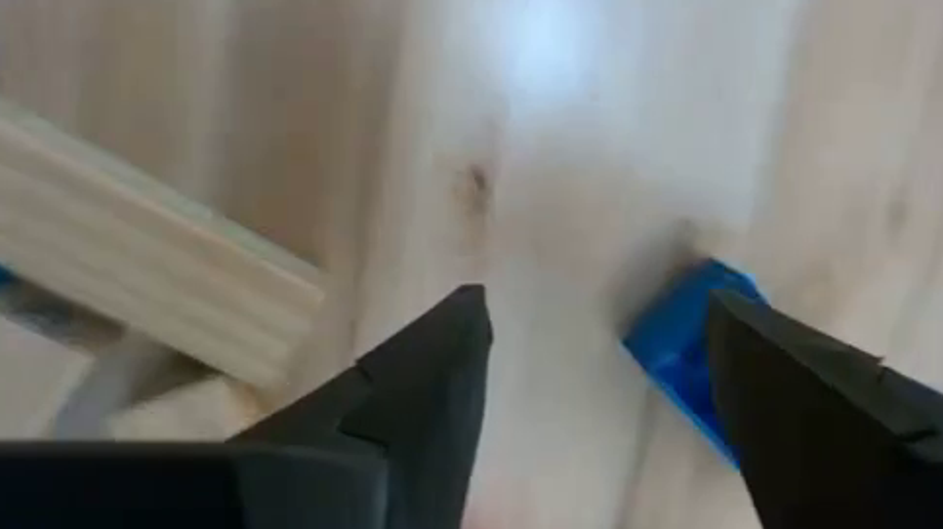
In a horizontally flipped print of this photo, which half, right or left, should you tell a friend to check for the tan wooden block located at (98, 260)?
right
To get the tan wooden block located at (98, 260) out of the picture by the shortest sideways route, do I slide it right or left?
left
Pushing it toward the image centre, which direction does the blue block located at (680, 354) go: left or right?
left
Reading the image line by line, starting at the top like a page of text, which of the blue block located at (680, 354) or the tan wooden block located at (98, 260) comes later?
the blue block
